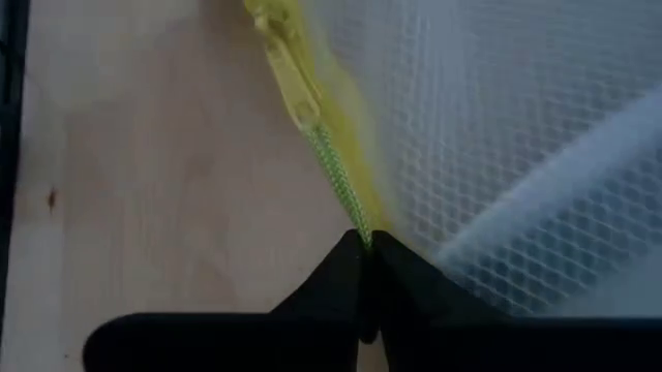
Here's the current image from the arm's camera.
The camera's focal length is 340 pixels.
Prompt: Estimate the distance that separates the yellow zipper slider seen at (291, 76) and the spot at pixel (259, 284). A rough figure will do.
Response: 92 millimeters.

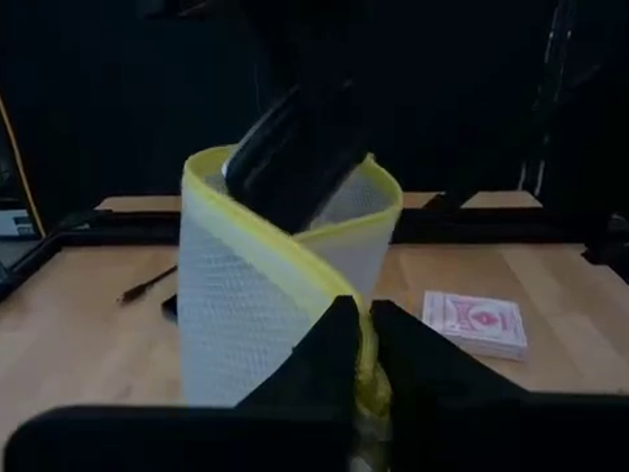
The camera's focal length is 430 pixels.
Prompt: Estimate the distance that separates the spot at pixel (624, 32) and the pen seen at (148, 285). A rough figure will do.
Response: 611 millimeters.

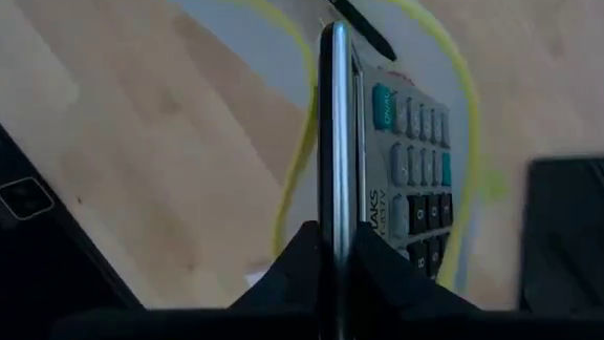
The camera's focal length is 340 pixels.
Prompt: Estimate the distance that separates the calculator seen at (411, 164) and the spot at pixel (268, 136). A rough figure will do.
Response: 210 millimeters.

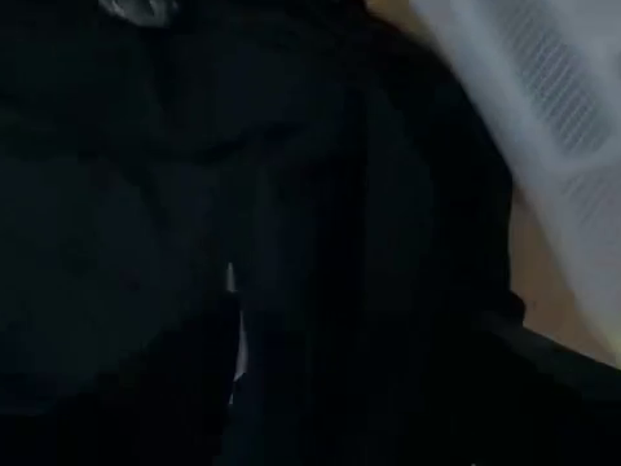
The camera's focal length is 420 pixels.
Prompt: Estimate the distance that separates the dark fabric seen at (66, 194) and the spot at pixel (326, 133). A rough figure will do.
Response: 155 millimeters.

